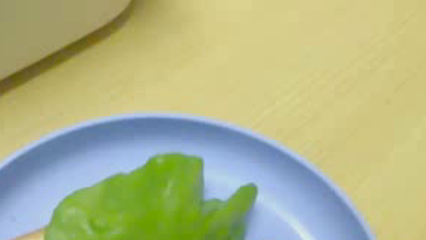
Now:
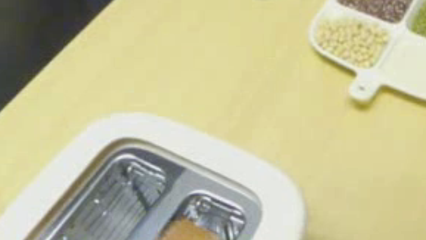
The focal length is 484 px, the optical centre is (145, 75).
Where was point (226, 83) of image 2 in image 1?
out of view
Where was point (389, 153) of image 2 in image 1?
out of view
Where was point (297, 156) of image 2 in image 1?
out of view
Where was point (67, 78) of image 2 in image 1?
out of view
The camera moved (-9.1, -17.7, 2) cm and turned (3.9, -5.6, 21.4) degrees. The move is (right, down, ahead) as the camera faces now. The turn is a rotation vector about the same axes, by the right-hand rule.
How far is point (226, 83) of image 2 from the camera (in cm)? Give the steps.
Match in image 1: out of view, so can't triangulate
Depth ≈ 43.2 cm
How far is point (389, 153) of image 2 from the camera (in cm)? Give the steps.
Match in image 1: out of view, so can't triangulate
Depth ≈ 34.6 cm
